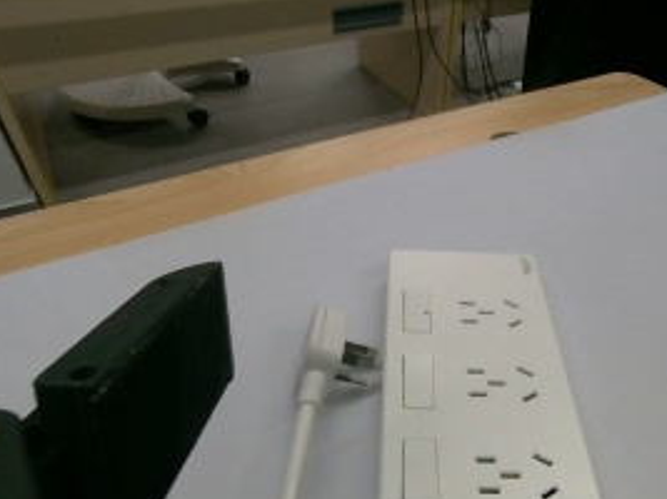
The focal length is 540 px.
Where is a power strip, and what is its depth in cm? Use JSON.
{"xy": [488, 482], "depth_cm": 20.9}
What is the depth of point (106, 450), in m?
0.06
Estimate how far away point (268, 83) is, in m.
2.01
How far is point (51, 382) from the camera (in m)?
0.06
